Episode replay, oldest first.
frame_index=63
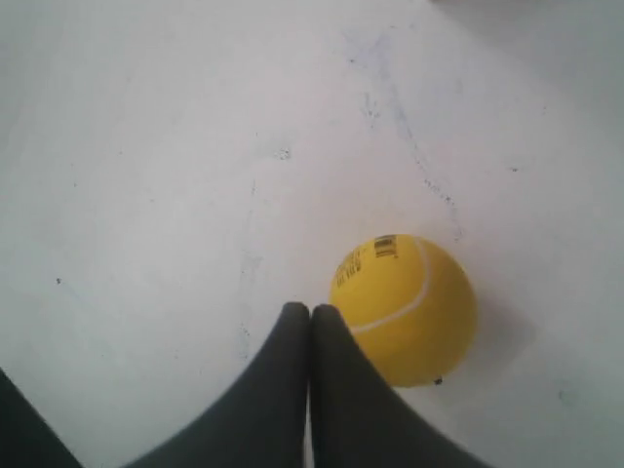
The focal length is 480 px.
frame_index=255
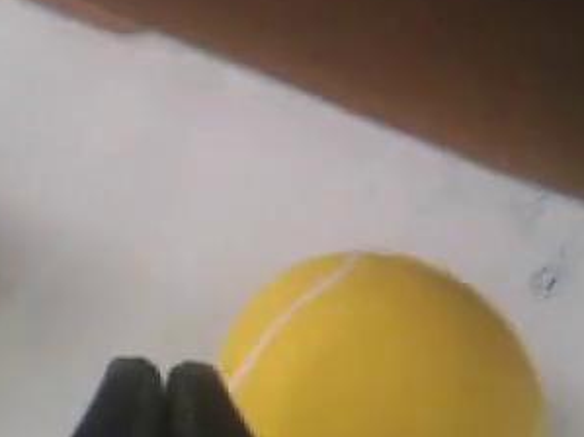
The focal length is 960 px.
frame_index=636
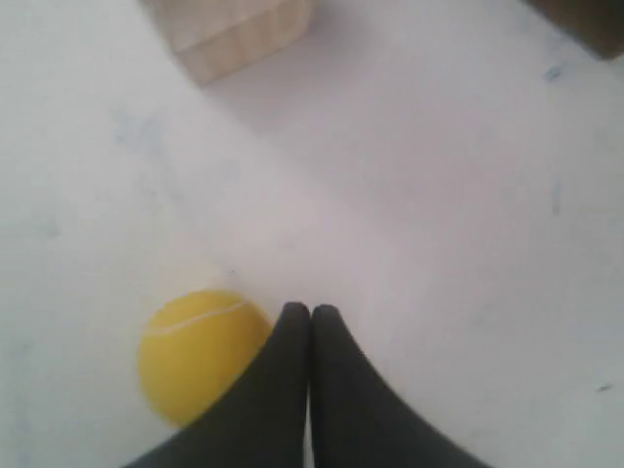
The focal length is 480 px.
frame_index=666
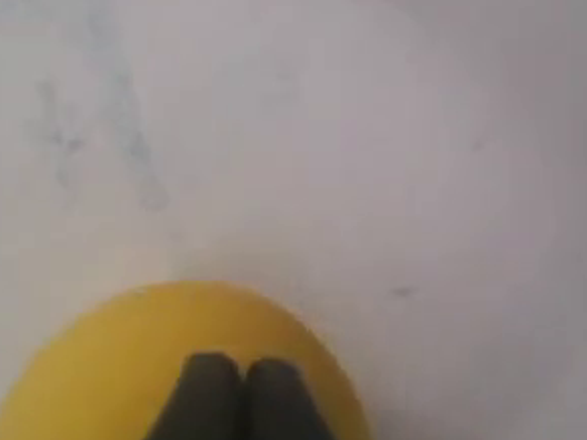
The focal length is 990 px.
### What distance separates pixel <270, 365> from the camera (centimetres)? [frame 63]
Maybe 8.6 cm.

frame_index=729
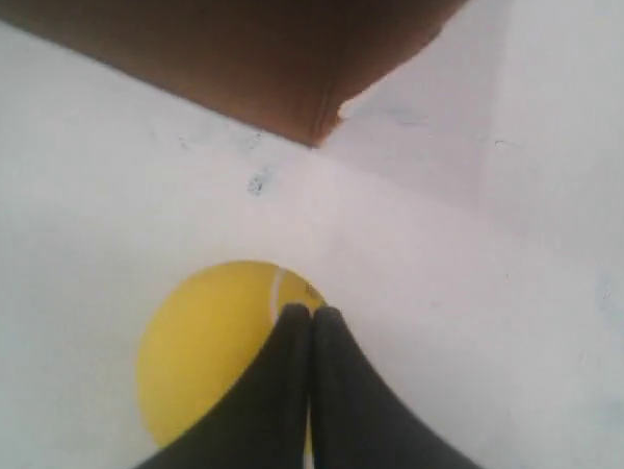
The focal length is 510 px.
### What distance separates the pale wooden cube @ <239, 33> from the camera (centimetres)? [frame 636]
The depth is 17.7 cm.

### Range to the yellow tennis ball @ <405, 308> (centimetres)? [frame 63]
Looks like 16.0 cm.

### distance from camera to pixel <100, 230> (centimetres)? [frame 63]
Estimated at 28.6 cm.

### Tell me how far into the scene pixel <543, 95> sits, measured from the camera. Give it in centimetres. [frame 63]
It's 20.6 cm away.

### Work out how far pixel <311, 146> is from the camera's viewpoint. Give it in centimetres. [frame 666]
Looks like 17.5 cm.

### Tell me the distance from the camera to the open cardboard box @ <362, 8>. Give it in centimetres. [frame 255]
Depth: 24.1 cm.

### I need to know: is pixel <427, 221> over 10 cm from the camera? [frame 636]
yes

